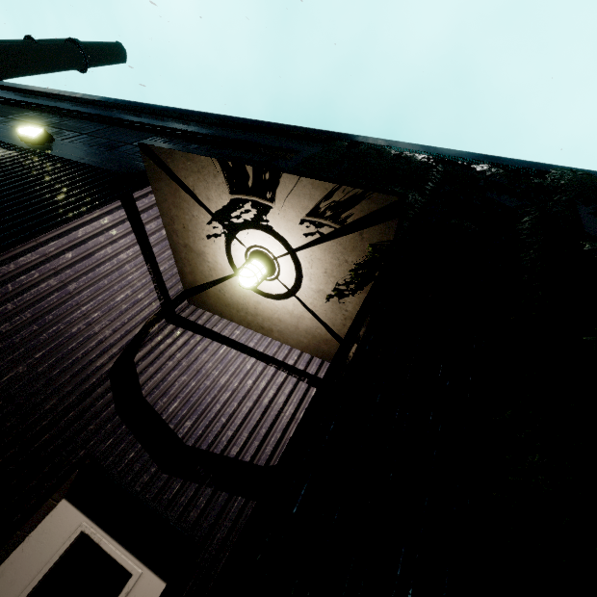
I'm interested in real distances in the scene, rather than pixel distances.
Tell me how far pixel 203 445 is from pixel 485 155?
530 cm

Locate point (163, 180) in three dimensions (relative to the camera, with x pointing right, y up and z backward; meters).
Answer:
(-1.61, 1.40, -3.66)

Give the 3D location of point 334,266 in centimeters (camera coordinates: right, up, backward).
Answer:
(38, 34, -323)

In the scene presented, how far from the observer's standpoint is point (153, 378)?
4085 mm

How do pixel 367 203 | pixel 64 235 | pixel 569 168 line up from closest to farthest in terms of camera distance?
pixel 367 203 → pixel 64 235 → pixel 569 168

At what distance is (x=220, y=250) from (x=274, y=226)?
1.02 m

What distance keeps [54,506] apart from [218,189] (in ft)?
12.1

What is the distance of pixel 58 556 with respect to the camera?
9.40ft

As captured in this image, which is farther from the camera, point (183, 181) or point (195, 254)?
point (195, 254)

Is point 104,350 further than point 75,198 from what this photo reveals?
Yes

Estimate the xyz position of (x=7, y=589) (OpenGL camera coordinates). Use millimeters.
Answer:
(-2551, -2549, -2708)

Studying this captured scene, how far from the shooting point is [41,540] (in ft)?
9.71

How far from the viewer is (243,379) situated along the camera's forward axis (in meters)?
4.09

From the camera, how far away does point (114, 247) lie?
364 cm

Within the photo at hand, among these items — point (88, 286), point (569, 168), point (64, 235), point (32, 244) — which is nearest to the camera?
point (32, 244)

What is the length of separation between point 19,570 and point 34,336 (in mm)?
2112

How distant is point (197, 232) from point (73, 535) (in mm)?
3385

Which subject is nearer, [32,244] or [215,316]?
[32,244]

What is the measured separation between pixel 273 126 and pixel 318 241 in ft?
11.3

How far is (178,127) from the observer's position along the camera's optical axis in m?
5.79

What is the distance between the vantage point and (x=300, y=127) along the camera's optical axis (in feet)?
17.5

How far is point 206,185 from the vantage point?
338 cm

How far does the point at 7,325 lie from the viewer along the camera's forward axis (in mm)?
2921
